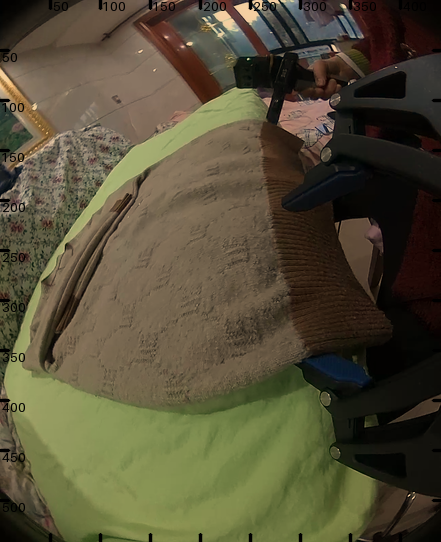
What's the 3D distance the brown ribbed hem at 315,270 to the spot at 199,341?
9.0 cm.
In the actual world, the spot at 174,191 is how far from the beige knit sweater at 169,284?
17.5 cm.
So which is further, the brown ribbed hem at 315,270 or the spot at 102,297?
The spot at 102,297.
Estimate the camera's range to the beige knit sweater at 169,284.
18.2 cm.
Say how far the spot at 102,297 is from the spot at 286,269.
22.3 cm.
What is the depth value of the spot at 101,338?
18.7 cm.
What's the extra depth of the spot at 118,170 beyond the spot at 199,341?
59.5 cm.
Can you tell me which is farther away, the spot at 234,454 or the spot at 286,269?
The spot at 286,269.
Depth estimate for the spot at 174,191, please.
29.1 cm.
